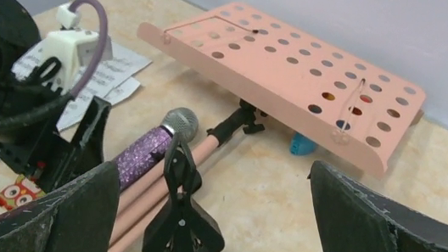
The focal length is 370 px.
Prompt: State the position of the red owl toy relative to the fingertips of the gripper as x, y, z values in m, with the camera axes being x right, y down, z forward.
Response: -0.246, 0.070, 0.302

